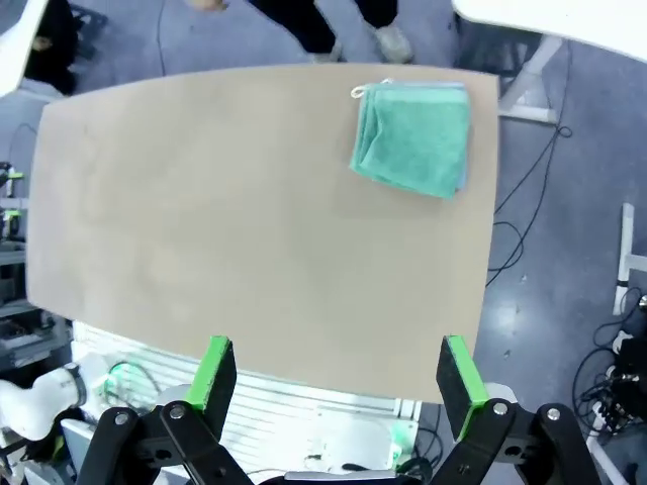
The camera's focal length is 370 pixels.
Input: Measure how much further back the point at (105, 62) is relative to the point at (437, 346). Give it in cm.
Output: 119.9 cm
Input: Estimate the distance from the camera to the point at (183, 441). Give it in cm.
Output: 8.3 cm
Input: Hey, which is nearer the camera, the point at (349, 227) or the point at (168, 368)?
Output: The point at (349, 227)
Input: Quick one: the point at (85, 96) or the point at (442, 54), which is farther out from the camera?
Output: The point at (442, 54)
